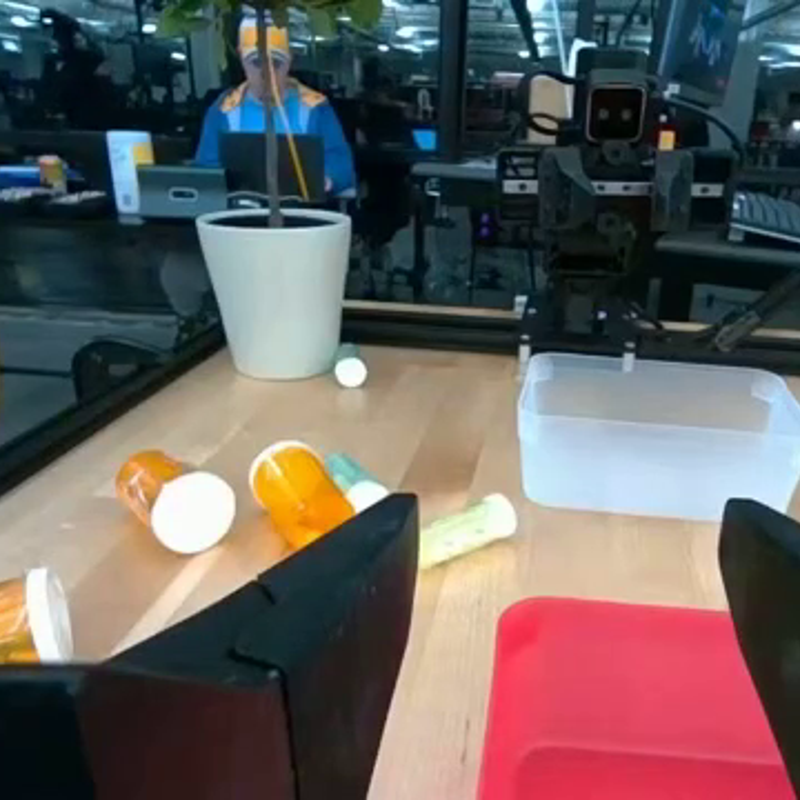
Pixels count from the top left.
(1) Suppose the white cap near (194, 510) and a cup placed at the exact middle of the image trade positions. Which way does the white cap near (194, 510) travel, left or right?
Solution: right
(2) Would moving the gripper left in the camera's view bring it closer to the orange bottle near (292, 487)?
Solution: yes
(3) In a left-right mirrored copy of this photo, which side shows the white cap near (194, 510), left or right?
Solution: right
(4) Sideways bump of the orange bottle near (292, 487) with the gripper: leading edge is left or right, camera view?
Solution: left
